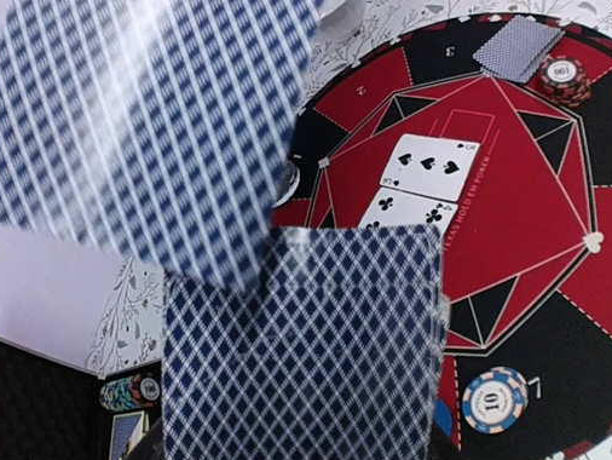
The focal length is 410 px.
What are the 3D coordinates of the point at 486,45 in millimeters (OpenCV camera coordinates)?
(191, -191, 375)

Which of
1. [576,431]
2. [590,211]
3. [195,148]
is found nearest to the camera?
[195,148]

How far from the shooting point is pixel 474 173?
334mm

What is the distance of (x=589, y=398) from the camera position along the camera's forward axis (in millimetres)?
207

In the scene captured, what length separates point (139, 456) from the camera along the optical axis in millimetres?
67

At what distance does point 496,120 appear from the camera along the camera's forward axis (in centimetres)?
34.2

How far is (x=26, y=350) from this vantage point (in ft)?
1.265

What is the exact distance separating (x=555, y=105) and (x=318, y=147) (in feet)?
0.860

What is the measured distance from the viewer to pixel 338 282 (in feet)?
0.235

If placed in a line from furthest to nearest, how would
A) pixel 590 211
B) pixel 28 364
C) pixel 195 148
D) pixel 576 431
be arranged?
pixel 28 364
pixel 590 211
pixel 576 431
pixel 195 148

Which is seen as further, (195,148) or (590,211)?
(590,211)

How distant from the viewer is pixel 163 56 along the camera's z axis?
6.0cm

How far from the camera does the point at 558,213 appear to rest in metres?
0.274

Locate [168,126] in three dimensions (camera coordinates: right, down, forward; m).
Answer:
(-0.022, -0.016, 0.061)

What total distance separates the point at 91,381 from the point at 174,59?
1.715 ft

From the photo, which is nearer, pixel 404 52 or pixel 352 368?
pixel 352 368

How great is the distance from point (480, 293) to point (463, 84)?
21.8 centimetres

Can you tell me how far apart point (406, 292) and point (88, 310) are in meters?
0.642

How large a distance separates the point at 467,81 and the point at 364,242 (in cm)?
37.6

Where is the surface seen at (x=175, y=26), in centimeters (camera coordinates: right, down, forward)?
(-2.1, -3.4, 6.0)

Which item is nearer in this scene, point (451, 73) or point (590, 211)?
point (590, 211)

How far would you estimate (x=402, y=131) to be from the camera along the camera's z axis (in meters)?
0.404
